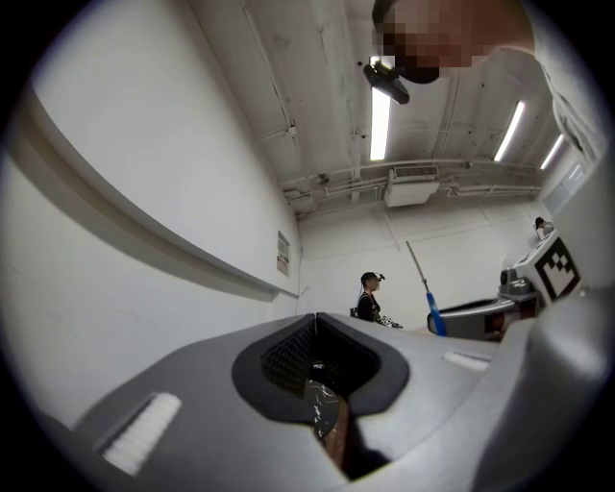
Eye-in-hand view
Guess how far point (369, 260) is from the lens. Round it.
Its depth is about 225 centimeters.
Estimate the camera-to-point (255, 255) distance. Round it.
Depth: 120 centimeters.
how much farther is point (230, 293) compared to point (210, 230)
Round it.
The gap is 25 centimeters.
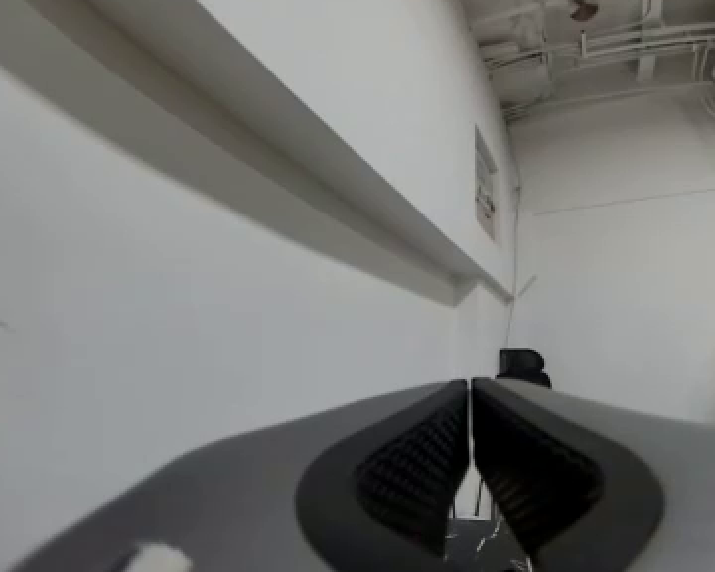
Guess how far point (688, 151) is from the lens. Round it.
Its depth is about 106 centimeters.
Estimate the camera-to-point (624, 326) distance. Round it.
Depth: 128 centimeters.
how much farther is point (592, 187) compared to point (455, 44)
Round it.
The gap is 43 centimeters.
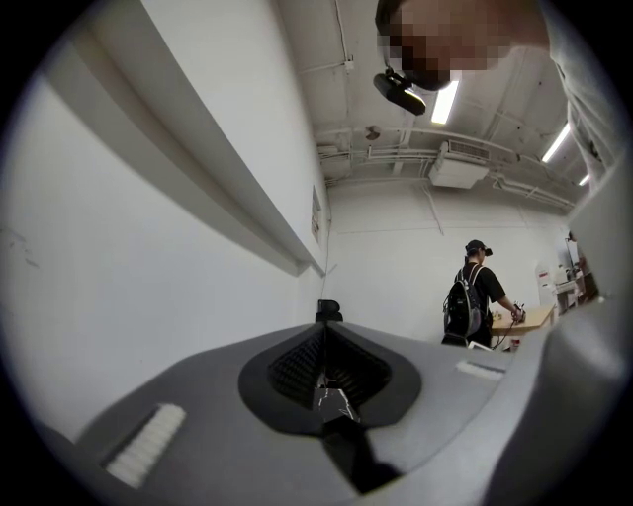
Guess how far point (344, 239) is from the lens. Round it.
Its depth is about 205 centimeters.
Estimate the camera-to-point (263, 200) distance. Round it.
Depth: 54 centimeters.
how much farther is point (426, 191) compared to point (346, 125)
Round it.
The gap is 56 centimeters.
